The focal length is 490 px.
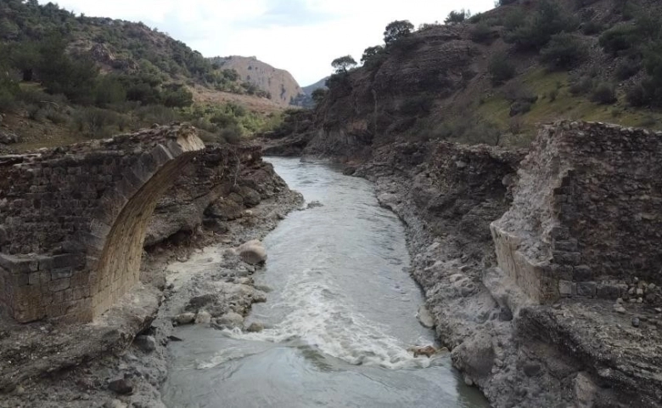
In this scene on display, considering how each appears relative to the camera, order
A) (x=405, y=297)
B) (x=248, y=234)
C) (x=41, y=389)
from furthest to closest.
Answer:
(x=248, y=234) > (x=405, y=297) > (x=41, y=389)

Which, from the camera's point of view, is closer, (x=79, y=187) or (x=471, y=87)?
(x=79, y=187)

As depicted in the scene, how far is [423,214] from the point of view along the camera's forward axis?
18.7 metres

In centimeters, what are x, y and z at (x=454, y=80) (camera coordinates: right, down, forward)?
(1177, -1177, 4628)

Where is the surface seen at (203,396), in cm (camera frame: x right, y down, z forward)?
(-193, 291, 736)

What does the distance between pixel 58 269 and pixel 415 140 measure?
111ft

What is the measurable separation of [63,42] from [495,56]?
3336cm

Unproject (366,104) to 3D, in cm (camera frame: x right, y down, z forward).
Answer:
(368, -1033, 5075)

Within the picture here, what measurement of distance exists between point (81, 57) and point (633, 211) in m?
38.4

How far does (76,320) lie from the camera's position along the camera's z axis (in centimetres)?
703

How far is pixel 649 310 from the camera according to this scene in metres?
6.45

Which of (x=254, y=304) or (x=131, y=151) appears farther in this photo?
(x=254, y=304)

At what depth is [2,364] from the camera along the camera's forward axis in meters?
6.07

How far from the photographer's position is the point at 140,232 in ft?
30.7

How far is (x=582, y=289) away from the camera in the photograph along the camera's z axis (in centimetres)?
689

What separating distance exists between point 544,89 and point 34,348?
3265 centimetres

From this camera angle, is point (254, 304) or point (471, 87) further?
point (471, 87)

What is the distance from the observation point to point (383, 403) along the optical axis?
7367 mm

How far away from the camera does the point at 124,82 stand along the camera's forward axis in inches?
1425

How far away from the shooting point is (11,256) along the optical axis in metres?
6.59

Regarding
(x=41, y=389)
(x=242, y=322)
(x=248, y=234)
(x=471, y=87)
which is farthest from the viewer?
(x=471, y=87)

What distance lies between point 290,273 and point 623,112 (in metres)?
17.2

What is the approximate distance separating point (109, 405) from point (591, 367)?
20.0 ft
